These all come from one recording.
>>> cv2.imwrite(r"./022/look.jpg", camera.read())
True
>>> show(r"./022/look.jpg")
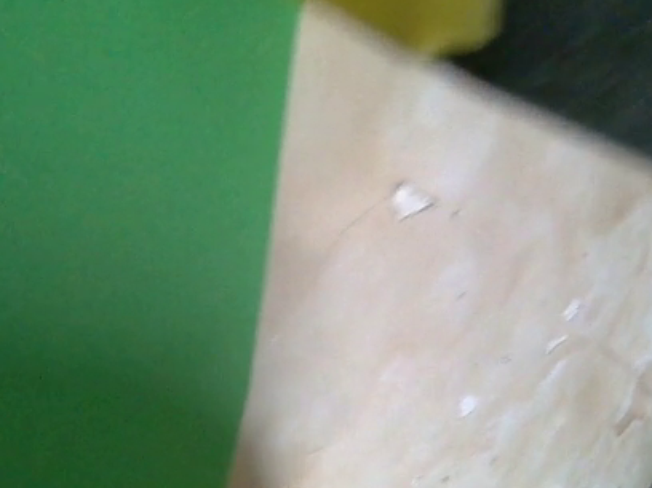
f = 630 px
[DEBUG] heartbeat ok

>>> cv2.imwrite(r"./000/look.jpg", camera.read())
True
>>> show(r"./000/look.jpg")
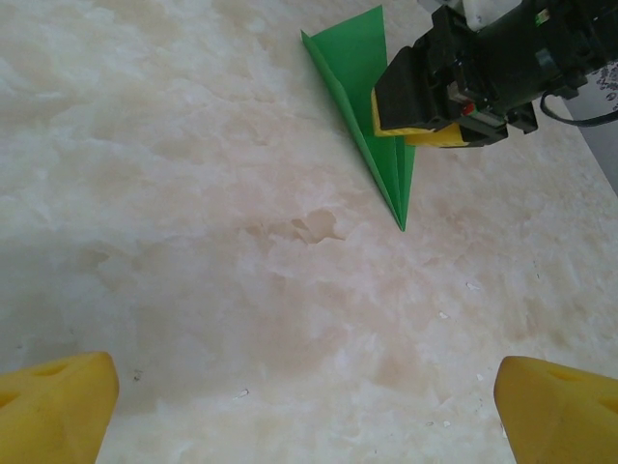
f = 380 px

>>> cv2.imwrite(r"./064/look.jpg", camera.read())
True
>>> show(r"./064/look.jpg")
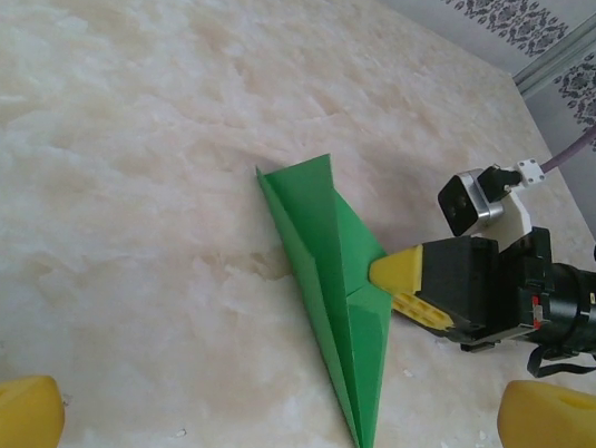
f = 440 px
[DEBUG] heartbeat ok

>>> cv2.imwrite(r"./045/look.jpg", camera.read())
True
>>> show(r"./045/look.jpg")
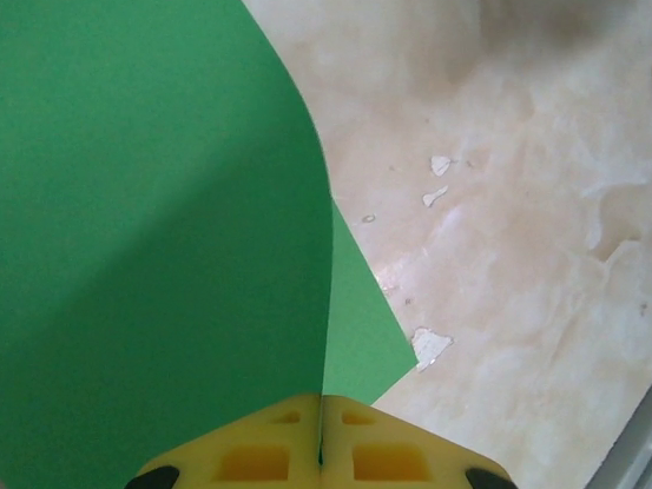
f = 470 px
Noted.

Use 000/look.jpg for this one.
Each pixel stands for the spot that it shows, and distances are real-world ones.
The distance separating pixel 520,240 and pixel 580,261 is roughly 113 mm.
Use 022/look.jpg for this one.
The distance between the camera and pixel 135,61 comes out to 64 mm.
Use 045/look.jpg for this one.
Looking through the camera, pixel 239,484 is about 60 mm away.
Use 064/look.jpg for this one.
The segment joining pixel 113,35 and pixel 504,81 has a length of 692 mm.
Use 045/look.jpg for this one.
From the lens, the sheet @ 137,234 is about 105 mm away.
